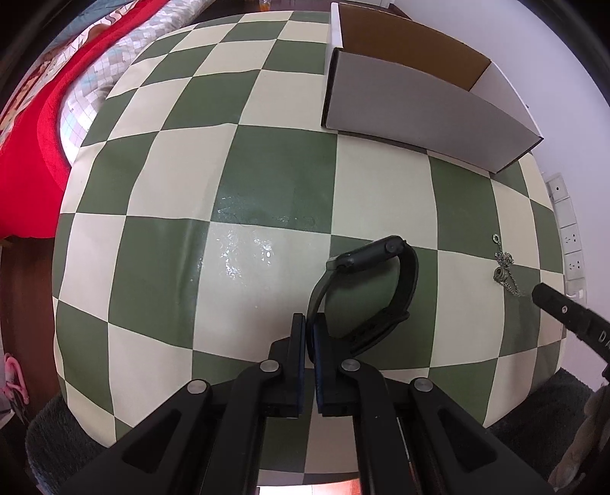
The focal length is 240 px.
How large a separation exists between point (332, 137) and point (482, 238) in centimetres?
14.3

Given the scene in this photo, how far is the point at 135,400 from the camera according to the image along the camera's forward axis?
0.363ft

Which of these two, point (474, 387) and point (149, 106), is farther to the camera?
point (149, 106)

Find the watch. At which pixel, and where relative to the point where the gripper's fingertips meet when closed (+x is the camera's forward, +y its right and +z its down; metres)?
[366, 289], offset (0.006, 0.036, -0.016)

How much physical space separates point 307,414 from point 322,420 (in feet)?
0.036

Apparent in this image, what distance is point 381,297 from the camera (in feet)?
0.447

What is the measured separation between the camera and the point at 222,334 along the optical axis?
127 mm

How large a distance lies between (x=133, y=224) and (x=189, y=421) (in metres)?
0.146

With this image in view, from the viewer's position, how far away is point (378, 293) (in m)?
0.137

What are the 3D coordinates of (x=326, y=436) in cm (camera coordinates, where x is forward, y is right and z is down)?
(11.7, 1.3, 11.4)

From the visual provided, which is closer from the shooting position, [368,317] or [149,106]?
[368,317]

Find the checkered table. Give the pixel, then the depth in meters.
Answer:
(267,160), 0.149 meters

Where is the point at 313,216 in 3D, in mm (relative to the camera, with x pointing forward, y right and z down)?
(143, 4, -25)

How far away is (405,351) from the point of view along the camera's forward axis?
13.1 cm

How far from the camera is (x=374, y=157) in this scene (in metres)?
0.155

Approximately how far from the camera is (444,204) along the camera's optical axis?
15.2 cm

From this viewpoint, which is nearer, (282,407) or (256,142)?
(282,407)

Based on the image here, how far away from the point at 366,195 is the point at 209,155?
11.5 cm

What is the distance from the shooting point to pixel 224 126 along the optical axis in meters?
0.154
